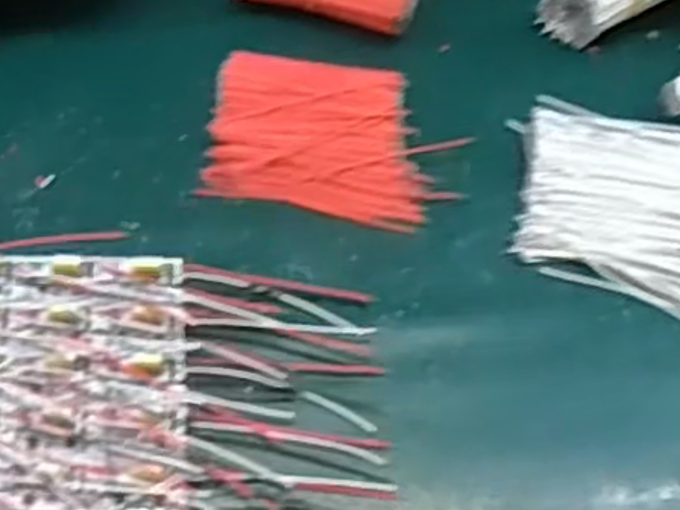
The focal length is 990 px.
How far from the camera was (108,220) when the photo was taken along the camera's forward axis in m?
0.430

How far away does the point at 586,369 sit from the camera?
430 millimetres

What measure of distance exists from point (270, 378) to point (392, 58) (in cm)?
18.9

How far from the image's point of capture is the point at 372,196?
458 millimetres

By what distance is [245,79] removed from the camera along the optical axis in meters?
0.478

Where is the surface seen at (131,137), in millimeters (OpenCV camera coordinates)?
(-99, -56, 456)

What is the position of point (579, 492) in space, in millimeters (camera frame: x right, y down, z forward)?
(88, 89, 404)

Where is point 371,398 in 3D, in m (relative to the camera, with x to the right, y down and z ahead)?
(0.011, 0.057, 0.410)

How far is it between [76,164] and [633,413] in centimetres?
25.8

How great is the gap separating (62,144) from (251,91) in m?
0.094

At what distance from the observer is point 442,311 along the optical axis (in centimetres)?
43.7

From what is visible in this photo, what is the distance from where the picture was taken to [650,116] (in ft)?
1.673

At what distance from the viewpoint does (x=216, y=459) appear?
1.261ft

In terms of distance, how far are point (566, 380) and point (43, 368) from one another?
0.695 ft

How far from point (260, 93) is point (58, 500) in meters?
0.214

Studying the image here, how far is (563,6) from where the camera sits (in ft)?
1.712

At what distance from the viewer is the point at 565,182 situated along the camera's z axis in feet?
1.549
